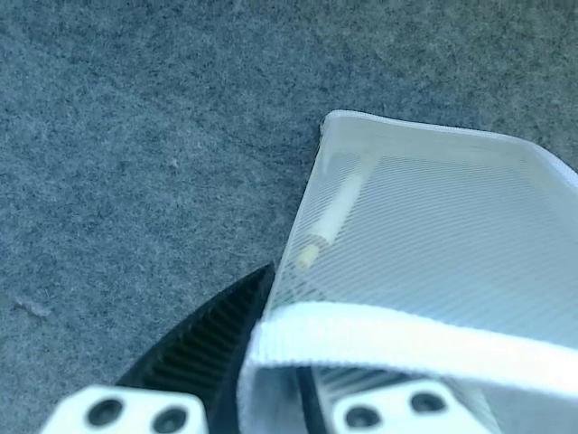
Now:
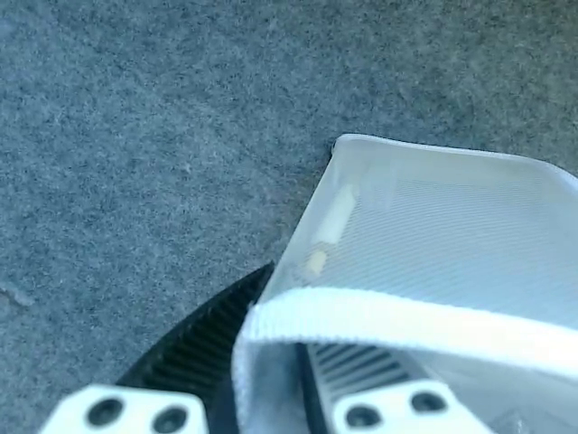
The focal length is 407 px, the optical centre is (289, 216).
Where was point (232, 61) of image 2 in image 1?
[203, 50]
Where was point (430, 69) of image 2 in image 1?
[404, 24]
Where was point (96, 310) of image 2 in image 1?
[109, 312]
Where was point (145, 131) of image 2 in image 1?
[129, 133]
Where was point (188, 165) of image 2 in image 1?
[175, 159]
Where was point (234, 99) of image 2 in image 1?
[210, 87]
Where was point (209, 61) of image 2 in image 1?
[180, 53]
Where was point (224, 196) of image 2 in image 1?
[214, 185]
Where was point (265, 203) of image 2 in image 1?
[255, 187]
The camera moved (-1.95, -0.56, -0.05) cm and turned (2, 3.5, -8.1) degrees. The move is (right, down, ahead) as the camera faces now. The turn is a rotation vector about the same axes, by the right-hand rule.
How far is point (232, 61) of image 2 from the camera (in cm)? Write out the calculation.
Match in image 1: (203, 50)
Lens distortion: small
Corrected for the turn = (203, 50) rotated by (-2, -3.5, 8.1) degrees = (202, 52)
Disparity in x = 202 - 232 = -30 px
Pixels from centre = 202 - 289 = -87 px
Depth = (focal length · move right - pixels from centre · move ahead) / disparity = (407 · (-1.95) - (-87) · (-0.05)) / (-30) = (-793.65 - 4.35) / (-30) = -798 / (-30) = 26.6 cm
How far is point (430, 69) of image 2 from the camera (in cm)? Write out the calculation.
Match in image 1: (404, 24)
Lens distortion: small
Corrected for the turn = (404, 24) rotated by (-2, -3.5, 8.1) degrees = (400, 60)
Disparity in x = 400 - 430 = -30 px
Pixels from centre = 400 - 289 = 111 px
Depth = (focal length · move right - pixels from centre · move ahead) / disparity = (407 · (-1.95) - 111 · (-0.05)) / (-30) = (-793.65 - (-5.55)) / (-30) = -788.1 / (-30) = 26.3 cm
